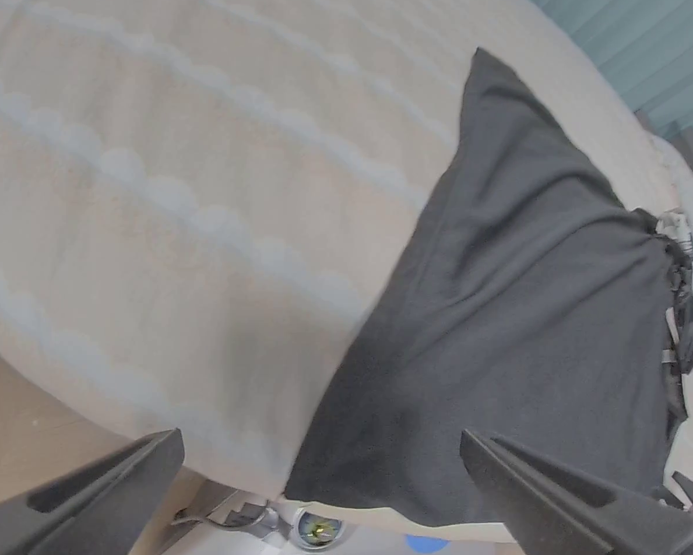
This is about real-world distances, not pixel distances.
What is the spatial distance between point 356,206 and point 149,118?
11.4 centimetres

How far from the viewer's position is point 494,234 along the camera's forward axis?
187mm

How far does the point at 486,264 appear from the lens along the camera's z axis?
174 millimetres

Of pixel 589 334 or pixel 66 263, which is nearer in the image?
pixel 66 263

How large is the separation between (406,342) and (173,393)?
103 millimetres

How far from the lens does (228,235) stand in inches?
4.85

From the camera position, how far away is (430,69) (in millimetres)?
231

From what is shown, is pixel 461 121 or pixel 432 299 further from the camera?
pixel 461 121

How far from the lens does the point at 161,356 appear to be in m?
0.101

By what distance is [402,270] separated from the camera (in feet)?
0.506

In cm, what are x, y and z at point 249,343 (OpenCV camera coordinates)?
(-3.9, 2.7, 11.6)

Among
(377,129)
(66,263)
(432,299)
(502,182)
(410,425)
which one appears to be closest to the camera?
(66,263)

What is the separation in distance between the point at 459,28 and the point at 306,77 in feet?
0.897

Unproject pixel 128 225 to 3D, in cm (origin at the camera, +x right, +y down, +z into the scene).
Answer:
(-8.9, -2.2, 10.5)

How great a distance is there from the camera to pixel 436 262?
6.22 inches

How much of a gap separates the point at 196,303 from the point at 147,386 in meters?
0.038

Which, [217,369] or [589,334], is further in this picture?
[589,334]

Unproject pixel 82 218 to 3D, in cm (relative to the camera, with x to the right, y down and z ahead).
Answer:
(-10.8, -2.6, 9.7)

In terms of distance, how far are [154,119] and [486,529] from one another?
0.296 meters

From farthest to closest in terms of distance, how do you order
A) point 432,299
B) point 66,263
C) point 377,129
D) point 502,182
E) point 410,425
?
point 502,182, point 377,129, point 432,299, point 410,425, point 66,263

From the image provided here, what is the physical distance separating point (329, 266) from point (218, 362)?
6.4 centimetres

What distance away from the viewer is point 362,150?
0.168 metres

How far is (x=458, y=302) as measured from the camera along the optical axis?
155 mm
